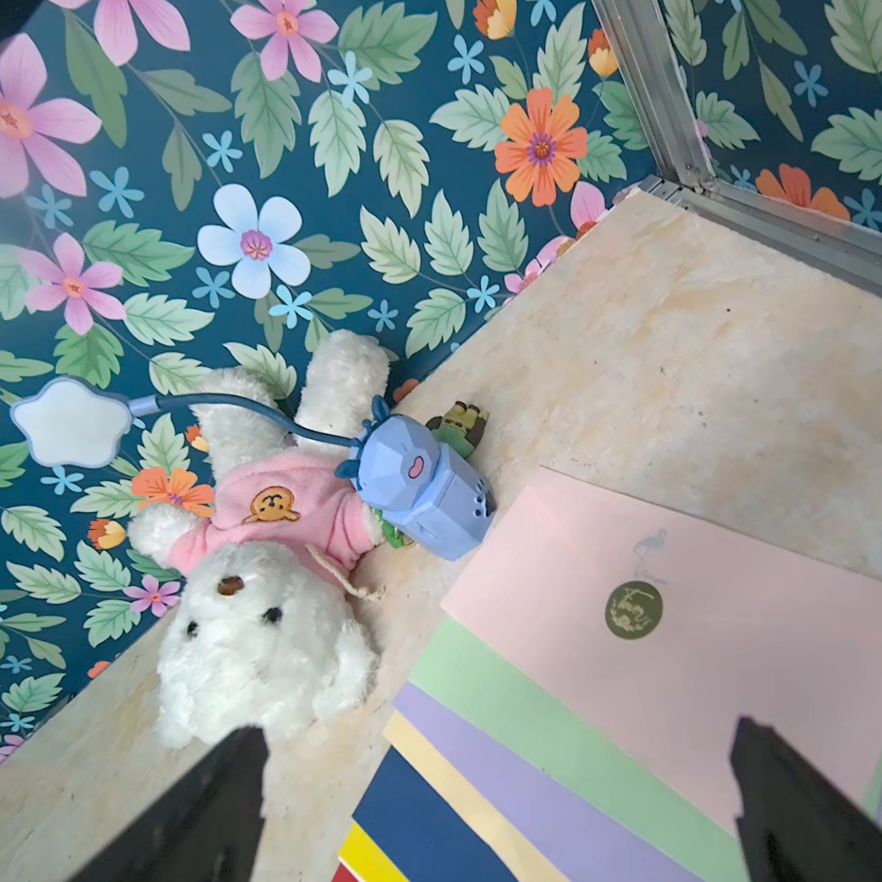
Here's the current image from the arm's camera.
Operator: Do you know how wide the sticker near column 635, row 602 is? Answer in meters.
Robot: 0.029 meters
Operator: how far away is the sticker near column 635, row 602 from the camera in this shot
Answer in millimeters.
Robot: 271 millimeters
